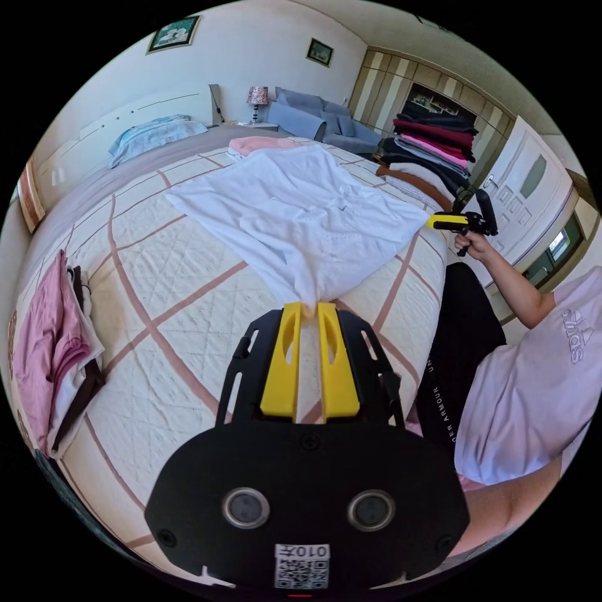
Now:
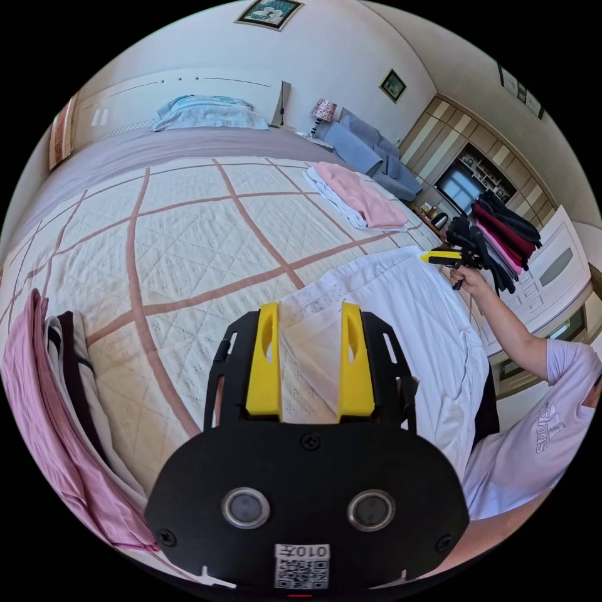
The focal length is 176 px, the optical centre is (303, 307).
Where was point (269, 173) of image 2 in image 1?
[200, 164]
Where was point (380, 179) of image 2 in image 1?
[333, 139]
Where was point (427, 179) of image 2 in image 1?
[385, 128]
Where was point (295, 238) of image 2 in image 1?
[208, 194]
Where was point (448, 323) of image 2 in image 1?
[374, 217]
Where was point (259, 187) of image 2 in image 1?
[189, 176]
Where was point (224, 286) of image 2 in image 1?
[159, 229]
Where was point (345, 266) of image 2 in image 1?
[245, 197]
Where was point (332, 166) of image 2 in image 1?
[246, 138]
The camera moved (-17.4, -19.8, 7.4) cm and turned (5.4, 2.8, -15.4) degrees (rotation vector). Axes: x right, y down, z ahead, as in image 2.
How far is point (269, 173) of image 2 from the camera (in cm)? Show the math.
In image 1: (200, 164)
Lens distortion: too large to triangulate
Depth ≈ 45.7 cm
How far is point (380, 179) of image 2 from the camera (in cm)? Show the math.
In image 1: (333, 139)
Lens distortion: too large to triangulate
Depth ≈ 189.1 cm
